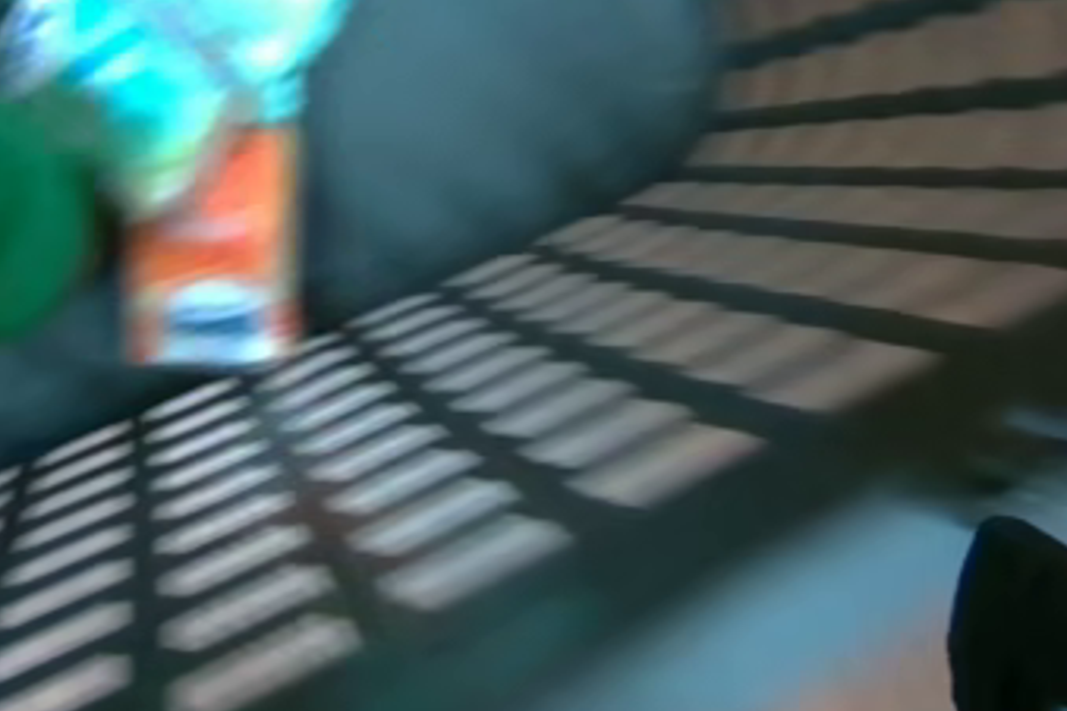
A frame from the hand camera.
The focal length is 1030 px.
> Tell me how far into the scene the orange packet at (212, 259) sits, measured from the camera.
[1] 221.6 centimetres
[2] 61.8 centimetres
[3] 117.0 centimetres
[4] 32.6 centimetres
[4]
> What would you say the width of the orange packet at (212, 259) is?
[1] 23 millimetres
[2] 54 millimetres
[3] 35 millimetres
[2]
